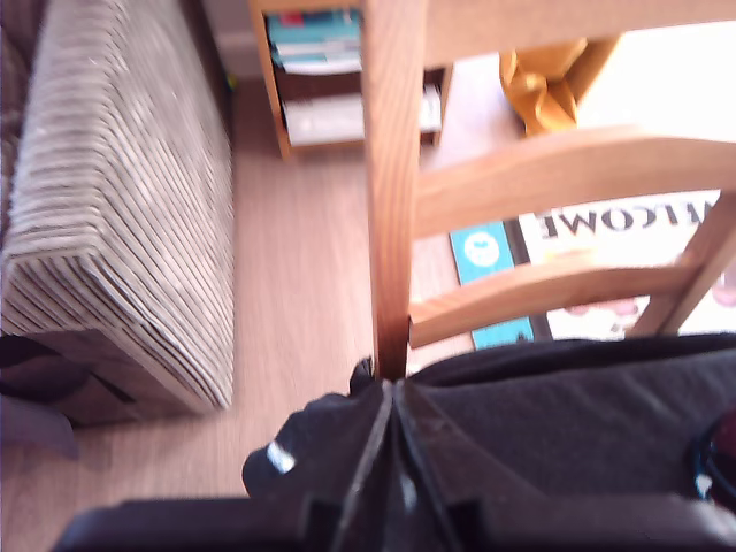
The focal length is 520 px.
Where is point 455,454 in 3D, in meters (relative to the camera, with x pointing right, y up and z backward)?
(0.015, -0.031, -0.091)

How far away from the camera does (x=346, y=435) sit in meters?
0.099

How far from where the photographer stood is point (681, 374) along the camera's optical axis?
391mm

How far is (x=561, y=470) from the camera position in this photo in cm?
36.3

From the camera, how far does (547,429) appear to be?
37.5 cm

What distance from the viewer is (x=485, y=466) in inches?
3.43

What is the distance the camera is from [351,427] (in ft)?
0.335

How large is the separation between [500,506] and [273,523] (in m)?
0.024

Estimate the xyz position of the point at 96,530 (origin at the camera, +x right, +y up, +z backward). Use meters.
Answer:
(-0.029, -0.027, -0.054)

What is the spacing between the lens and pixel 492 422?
377mm

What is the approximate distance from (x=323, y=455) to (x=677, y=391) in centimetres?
37.9

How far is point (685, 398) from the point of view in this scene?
382mm

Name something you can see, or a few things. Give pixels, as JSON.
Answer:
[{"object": "cup", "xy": [722, 455]}]

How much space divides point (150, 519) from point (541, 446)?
0.359 metres
